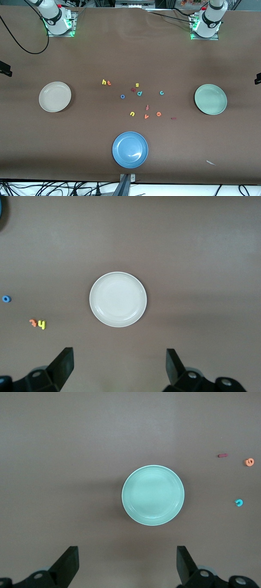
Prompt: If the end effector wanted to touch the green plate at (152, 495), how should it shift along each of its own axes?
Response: Right by 5.6 cm / up by 0.1 cm / forward by 37.9 cm.

